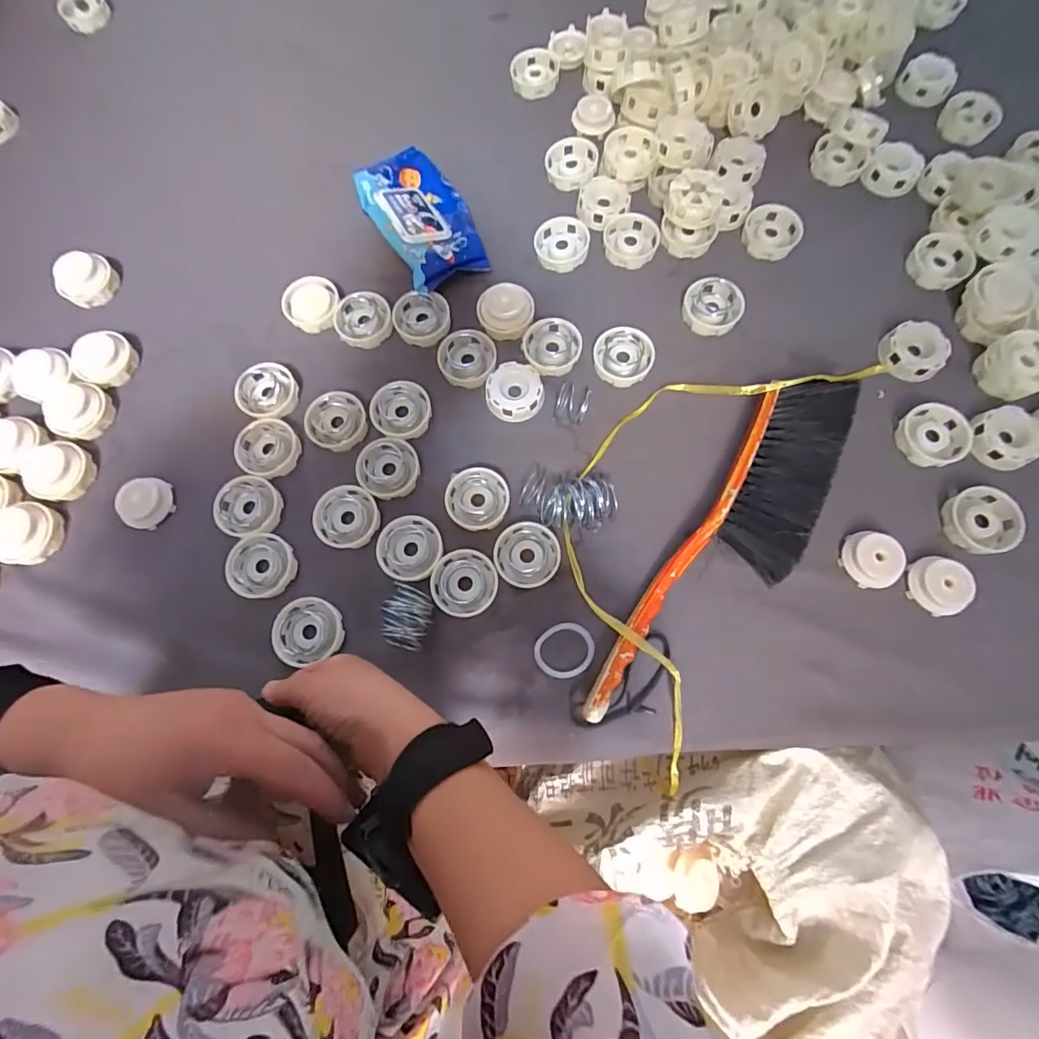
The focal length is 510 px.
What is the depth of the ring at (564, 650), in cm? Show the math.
Edges: (533, 650), (594, 650)
Physical size parallel to the image plane ≈ 5.6 cm
Size in the image = 594 − 533 = 61 px
Depth = focal length × physical size / size in the image = 510 × 5.6 / 61 = 46.8 cm
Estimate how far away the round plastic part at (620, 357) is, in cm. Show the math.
Edges: (592, 357), (655, 357)
Physical size parallel to the image plane ≈ 6.6 cm
Size in the image = 655 − 592 = 63 px
Depth = focal length × physical size / size in the image = 510 × 6.6 / 63 = 53.4 cm
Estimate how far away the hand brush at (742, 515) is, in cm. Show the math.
Edges: (800, 383), (599, 720)
Physical size parallel to the image plane ≈ 35.9 cm
Size in the image = √((800 − 599)² + (720 − 383)²) = 392 px
Depth = focal length × physical size / size in the image = 510 × 35.9 / 392 = 46.7 cm
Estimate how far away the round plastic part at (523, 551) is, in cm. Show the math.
Edges: (492, 555), (561, 555)
Physical size parallel to the image plane ≈ 6.6 cm
Size in the image = 561 − 492 = 69 px
Depth = focal length × physical size / size in the image = 510 × 6.6 / 69 = 48.8 cm
